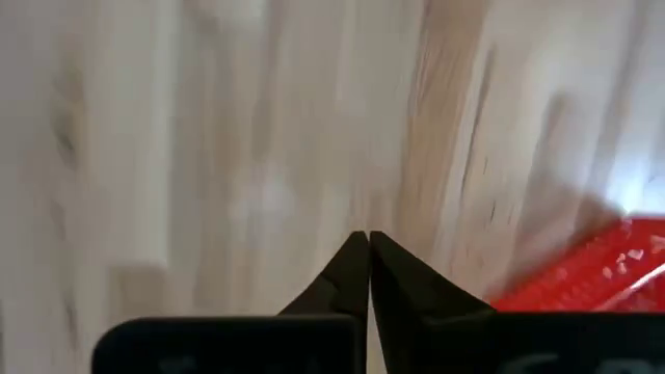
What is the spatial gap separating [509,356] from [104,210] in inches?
8.37

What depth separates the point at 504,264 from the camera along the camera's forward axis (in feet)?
0.76

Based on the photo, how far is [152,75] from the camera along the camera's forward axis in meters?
0.18

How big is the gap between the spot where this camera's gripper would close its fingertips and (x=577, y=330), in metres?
0.08

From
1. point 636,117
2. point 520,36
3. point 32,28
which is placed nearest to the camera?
point 32,28

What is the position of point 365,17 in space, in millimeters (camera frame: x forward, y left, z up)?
(187, -14, 95)

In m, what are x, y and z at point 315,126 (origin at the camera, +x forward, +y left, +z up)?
(0.195, 0.014, 0.036)

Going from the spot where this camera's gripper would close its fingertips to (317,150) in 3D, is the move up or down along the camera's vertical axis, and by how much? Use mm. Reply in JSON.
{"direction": "up", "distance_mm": 41}

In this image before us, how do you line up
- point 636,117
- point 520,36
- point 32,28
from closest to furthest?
point 32,28 < point 520,36 < point 636,117

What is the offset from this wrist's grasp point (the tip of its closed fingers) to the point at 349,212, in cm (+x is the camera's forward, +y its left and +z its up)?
(10.0, 0.4, 0.4)

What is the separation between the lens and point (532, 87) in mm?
209

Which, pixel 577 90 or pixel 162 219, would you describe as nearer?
pixel 162 219

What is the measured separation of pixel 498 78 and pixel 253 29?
5.74 inches

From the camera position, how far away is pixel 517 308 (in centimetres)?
22.9

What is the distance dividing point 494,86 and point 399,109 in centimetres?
6.1

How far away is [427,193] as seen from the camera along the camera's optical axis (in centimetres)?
21.4

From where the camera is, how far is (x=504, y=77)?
205 millimetres

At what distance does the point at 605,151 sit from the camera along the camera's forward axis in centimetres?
22.5

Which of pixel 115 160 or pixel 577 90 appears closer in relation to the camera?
pixel 115 160

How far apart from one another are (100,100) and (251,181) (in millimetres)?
88

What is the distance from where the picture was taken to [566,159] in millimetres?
223

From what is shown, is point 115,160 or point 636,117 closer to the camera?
point 115,160

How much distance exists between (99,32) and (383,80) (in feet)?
0.49

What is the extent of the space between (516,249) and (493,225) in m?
0.03

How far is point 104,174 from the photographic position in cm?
18.3

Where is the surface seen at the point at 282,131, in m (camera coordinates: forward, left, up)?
(0.193, 0.033, 0.033)

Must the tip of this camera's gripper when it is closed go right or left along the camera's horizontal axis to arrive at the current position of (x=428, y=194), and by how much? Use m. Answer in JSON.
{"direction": "right", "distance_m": 0.046}
